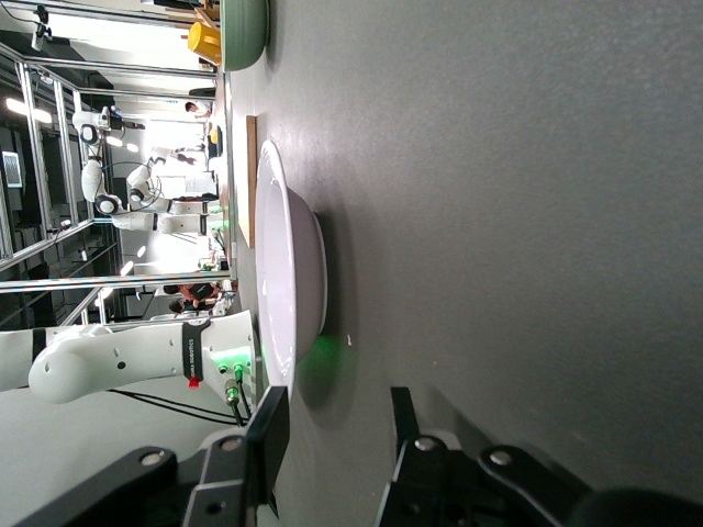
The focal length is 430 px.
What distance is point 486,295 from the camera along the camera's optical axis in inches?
5.23

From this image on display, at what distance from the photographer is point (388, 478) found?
216 millimetres

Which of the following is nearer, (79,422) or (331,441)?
(331,441)

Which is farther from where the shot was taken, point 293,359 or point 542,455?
point 293,359

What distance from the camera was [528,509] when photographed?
9.1 cm

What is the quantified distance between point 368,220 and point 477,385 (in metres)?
0.11

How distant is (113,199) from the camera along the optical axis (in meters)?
2.45

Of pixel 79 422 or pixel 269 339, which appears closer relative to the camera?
pixel 269 339

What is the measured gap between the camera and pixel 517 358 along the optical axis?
0.394 ft

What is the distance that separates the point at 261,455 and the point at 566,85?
12.9 cm

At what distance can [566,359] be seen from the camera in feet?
0.34

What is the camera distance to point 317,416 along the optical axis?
0.36 meters

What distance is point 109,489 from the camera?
9.7 cm

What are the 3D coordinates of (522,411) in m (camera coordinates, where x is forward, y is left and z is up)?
(0.119, -0.047, -0.041)

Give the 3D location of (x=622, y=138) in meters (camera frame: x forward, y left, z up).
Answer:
(0.087, -0.055, 0.026)

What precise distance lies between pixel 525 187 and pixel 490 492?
0.08m

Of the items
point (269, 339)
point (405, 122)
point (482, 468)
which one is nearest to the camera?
point (482, 468)

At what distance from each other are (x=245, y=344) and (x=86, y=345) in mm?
287

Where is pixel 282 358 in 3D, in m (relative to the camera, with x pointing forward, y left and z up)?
(0.363, 0.061, -0.080)

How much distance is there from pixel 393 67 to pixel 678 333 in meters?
0.16

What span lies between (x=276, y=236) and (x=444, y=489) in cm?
33.7

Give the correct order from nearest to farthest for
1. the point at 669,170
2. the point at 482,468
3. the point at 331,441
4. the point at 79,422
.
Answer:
the point at 669,170 < the point at 482,468 < the point at 331,441 < the point at 79,422

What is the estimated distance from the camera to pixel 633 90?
8.5 centimetres
